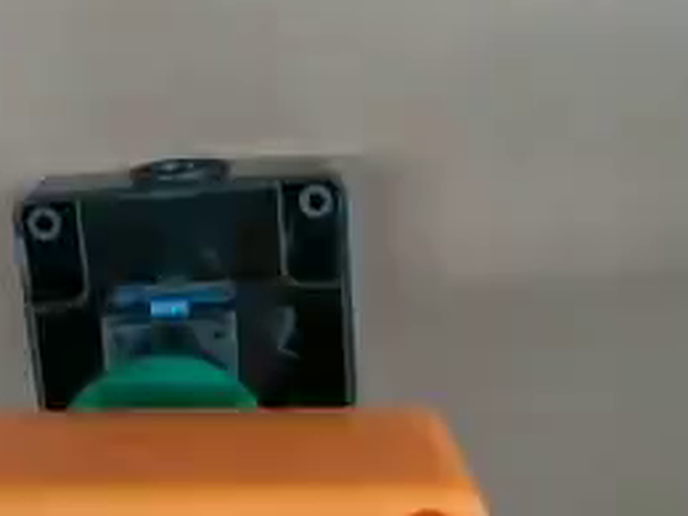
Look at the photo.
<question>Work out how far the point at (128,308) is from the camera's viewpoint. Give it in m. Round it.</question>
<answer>0.22 m</answer>
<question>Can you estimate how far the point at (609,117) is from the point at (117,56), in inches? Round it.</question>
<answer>5 in</answer>
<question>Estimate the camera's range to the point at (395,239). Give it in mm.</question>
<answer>253 mm</answer>
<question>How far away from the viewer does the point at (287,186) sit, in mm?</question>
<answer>216 mm</answer>
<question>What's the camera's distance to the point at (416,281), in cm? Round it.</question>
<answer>26 cm</answer>
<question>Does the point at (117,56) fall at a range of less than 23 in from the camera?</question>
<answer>yes</answer>
